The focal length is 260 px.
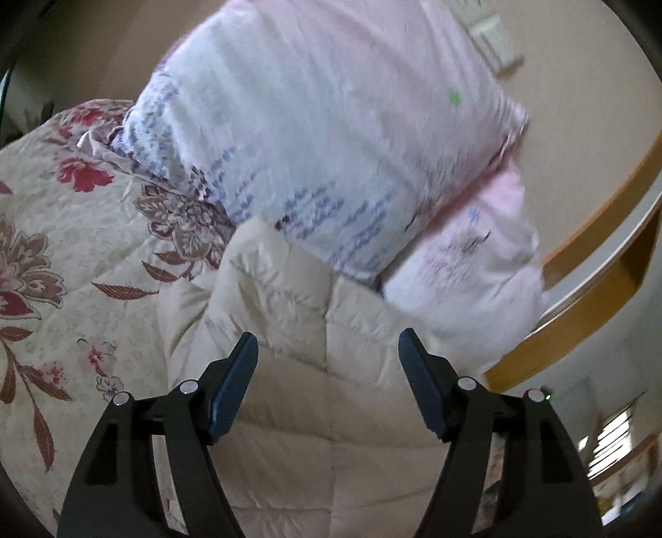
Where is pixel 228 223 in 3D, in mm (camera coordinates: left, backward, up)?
(108, -254, 48)

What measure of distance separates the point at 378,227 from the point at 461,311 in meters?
0.217

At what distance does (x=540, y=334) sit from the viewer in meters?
1.342

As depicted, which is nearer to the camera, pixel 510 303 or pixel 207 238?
pixel 207 238

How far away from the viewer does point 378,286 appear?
0.371m

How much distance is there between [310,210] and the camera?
0.258 m

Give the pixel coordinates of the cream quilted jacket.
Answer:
(315, 373)

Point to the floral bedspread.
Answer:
(62, 257)

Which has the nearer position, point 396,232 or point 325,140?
point 325,140

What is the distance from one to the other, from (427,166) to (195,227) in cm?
25.7

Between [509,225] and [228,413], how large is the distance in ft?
1.404

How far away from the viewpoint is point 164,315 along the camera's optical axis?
161 mm

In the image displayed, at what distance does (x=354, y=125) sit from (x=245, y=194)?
0.128m

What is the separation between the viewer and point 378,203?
0.267m

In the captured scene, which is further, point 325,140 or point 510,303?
point 510,303

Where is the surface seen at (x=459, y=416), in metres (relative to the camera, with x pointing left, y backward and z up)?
(-0.041, -0.063, -0.047)

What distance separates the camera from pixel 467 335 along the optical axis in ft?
1.305

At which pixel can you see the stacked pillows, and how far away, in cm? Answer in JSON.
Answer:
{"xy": [331, 145], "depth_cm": 22.7}

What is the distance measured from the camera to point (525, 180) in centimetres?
37.9

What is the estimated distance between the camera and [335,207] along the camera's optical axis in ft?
0.856
